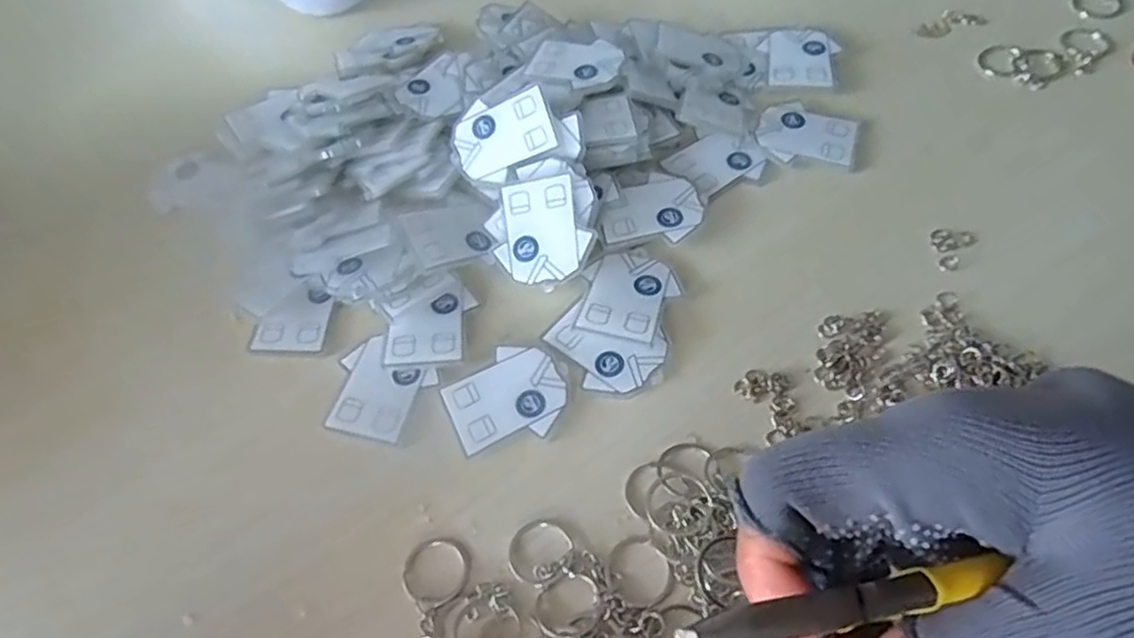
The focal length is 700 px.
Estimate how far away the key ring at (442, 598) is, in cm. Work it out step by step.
Endpoints: (436, 538), (436, 606)
True size: about 2.6 cm
Size in the image = 606 - 538 = 68 px
Distance = focal length * true size / size in the image = 700 * 2.6 / 68 = 26.8 cm
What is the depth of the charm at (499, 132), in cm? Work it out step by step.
Endpoints: (459, 156), (551, 113)
True size: about 5.0 cm
Size in the image = sqrt((551 - 459)^2 + (156 - 113)^2) = 102 px
Distance = focal length * true size / size in the image = 700 * 5.0 / 102 = 34.3 cm
